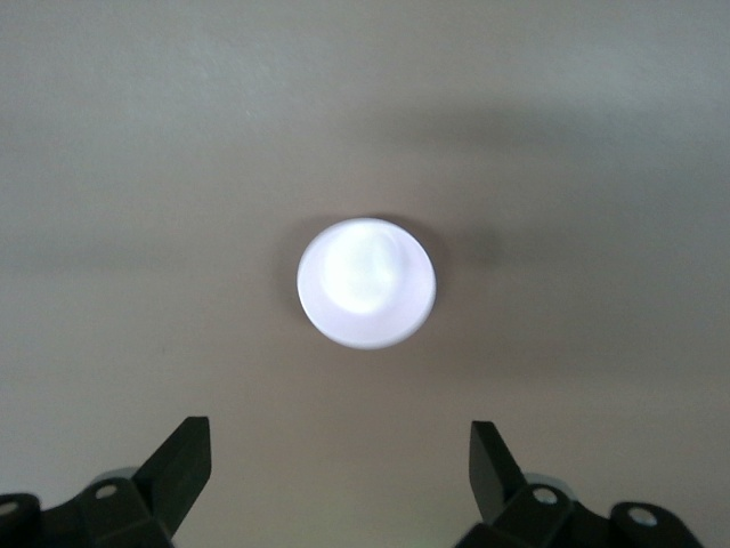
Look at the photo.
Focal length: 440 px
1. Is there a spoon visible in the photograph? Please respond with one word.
No
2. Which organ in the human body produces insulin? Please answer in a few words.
The pancreas
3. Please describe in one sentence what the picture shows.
A round, white, brightly lit object appears against a plain greyish-beige surface, with two black gripper fingers visible along the bottom edge.
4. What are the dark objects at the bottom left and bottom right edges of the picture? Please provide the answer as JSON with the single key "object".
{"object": "gripper fingers"}
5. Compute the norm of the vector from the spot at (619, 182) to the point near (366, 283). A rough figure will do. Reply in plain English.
The actual distance between the spot at (619, 182) and the point near (366, 283) is close to 249 mm.
